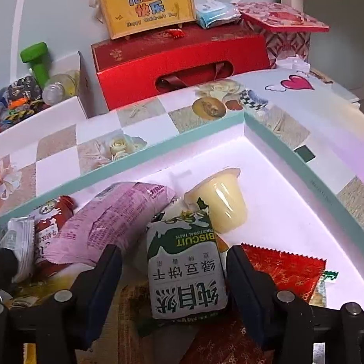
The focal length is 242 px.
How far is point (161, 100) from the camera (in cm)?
32.3
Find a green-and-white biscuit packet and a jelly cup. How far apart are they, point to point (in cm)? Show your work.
Green-and-white biscuit packet: at (187, 269), depth: about 12.7 cm
Jelly cup: at (220, 199), depth: about 17.1 cm
Gap in the image plane: about 4.5 cm
Depth gap = 17.1 - 12.7 = 4.4 cm
Straight-line distance = sqrt(gap in the image plane^2 + depth gap^2) = sqrt(4.5^2 + 4.4^2) = 6.3 cm
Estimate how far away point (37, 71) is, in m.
0.478
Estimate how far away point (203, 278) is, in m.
0.121
